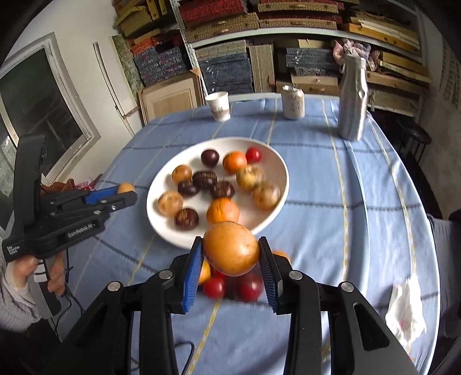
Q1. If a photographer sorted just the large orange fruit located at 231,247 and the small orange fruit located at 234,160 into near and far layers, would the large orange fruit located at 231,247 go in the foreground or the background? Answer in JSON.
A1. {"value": "the foreground"}

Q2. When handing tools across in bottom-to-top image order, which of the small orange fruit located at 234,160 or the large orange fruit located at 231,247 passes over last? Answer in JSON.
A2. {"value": "the small orange fruit"}

